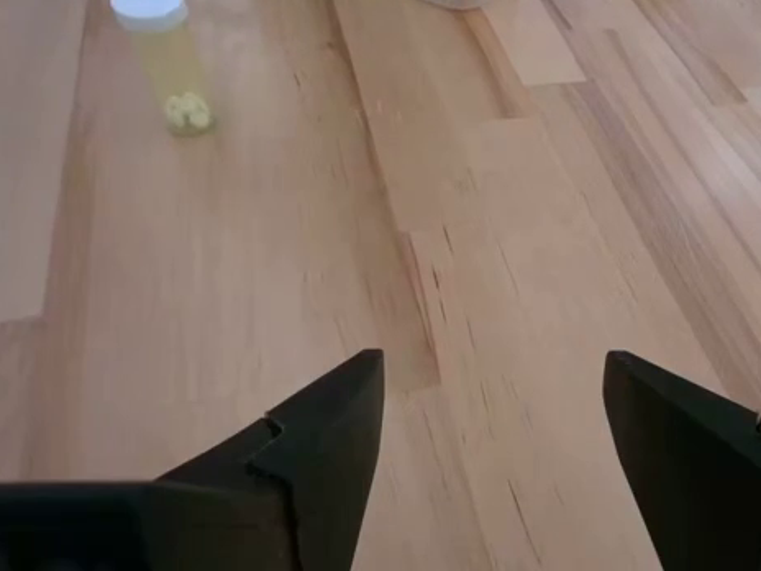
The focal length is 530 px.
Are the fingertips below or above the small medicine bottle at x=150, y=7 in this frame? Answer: below
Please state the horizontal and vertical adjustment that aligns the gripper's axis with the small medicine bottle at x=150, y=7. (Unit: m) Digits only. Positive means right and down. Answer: [-0.130, -0.084]
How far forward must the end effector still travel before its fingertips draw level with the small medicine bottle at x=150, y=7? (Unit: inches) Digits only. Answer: 5.4
